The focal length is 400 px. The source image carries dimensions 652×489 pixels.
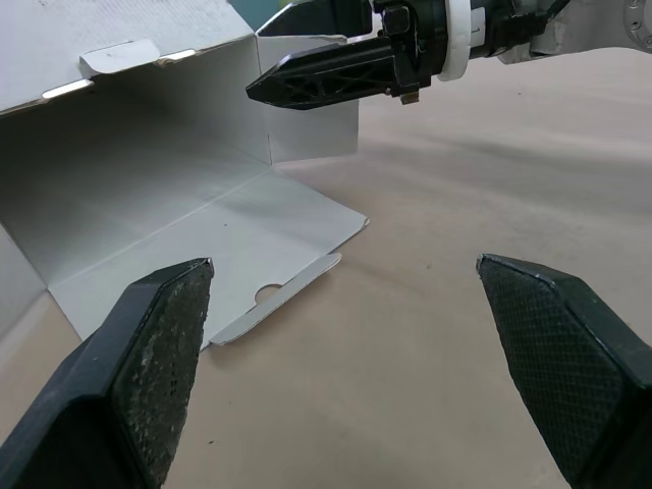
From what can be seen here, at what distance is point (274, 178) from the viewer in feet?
0.88

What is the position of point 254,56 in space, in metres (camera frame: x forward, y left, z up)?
(0.228, 0.040, 0.108)

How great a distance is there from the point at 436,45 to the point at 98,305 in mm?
206

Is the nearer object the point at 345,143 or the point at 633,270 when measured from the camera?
the point at 633,270

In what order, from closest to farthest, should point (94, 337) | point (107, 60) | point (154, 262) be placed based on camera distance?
point (94, 337)
point (107, 60)
point (154, 262)

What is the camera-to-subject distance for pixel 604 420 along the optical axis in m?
0.06

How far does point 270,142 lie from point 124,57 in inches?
4.07

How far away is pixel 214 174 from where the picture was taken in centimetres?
27.2

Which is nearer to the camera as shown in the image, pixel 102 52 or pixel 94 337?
pixel 94 337

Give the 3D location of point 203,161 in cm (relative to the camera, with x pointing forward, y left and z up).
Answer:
(28.3, 8.6, 5.9)

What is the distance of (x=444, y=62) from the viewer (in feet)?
0.66

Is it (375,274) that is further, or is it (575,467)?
(375,274)

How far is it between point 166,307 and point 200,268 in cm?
2.2

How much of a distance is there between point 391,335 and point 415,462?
54 mm

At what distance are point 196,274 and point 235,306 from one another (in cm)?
10.0

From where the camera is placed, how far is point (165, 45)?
191mm

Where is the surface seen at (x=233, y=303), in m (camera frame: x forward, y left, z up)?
(0.188, 0.043, -0.027)

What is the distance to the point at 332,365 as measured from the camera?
0.534 ft

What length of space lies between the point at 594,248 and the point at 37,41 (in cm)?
28.3

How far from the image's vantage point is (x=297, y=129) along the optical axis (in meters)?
0.26

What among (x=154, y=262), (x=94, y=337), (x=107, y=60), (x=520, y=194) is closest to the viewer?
(x=94, y=337)

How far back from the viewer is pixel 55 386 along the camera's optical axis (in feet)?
0.18

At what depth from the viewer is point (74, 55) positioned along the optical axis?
170 millimetres
